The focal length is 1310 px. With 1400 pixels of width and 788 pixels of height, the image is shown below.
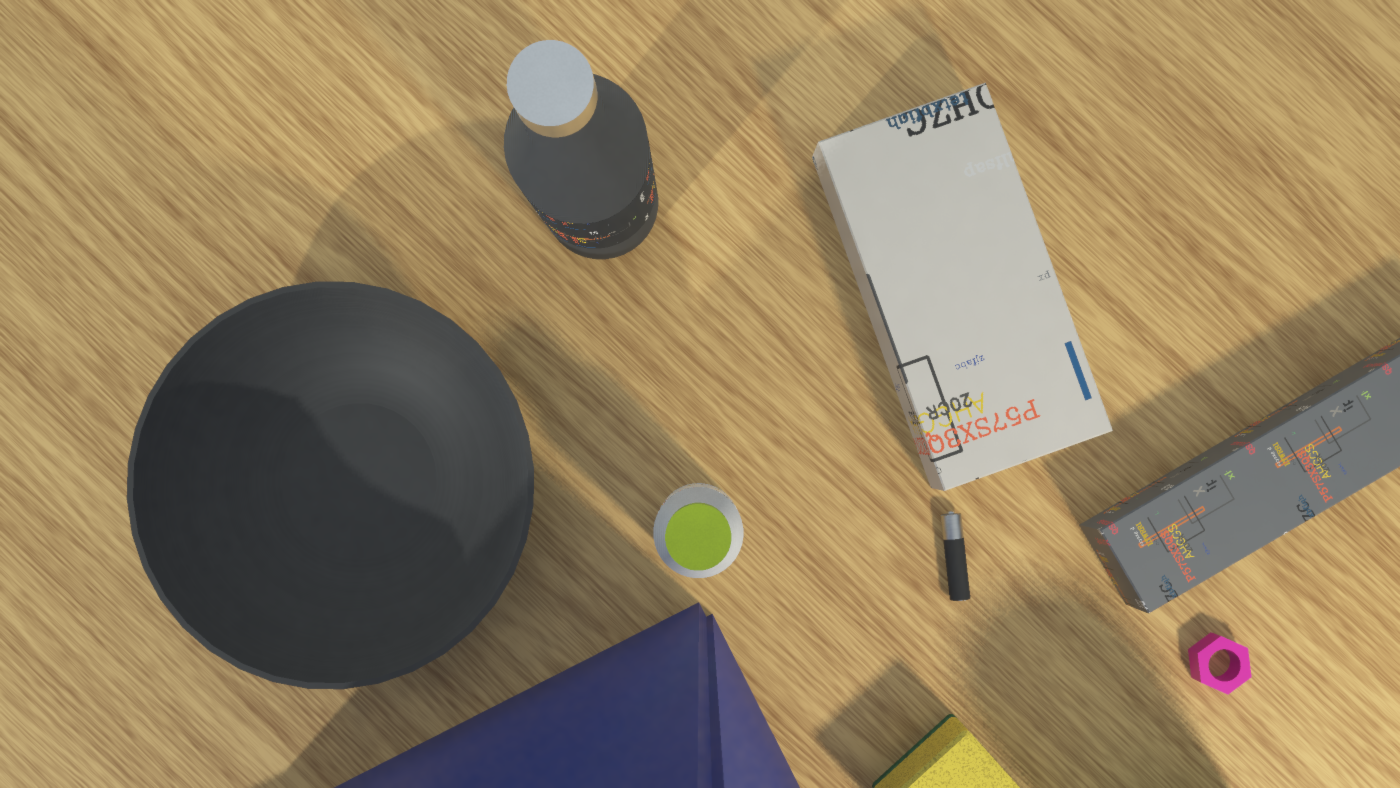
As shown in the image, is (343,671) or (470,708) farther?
(470,708)

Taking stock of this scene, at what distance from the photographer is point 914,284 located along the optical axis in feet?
2.110

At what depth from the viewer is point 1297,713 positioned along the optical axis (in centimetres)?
67.5

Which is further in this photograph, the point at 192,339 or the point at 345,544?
the point at 345,544

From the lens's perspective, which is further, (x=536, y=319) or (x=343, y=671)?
(x=536, y=319)

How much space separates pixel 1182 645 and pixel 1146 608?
53 millimetres

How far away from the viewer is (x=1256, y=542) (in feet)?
2.104

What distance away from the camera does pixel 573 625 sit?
0.676 metres

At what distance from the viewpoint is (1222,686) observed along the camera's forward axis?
2.170 feet

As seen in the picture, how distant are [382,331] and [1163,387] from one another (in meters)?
0.401

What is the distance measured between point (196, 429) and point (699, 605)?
26.6 cm

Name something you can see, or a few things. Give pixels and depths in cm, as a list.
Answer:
- battery [955, 556]: 66.7 cm
- bowl [330, 485]: 67.4 cm

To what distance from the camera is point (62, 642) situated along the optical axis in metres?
0.676

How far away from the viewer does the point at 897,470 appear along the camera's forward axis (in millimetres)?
679

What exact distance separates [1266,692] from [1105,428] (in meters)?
0.169

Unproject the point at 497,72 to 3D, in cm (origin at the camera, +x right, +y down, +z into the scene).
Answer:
(-10.6, -16.8, 68.5)

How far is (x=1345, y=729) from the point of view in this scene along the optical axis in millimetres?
674

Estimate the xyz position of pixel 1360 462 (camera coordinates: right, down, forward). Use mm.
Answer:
(323, 34, 642)
